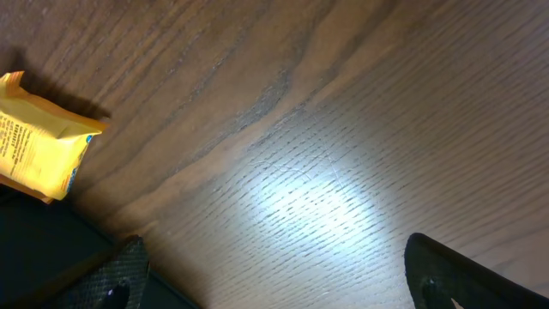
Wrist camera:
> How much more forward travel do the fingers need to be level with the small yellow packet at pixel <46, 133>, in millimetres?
about 72 millimetres
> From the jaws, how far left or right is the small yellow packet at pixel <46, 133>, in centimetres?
left by 12.7 centimetres
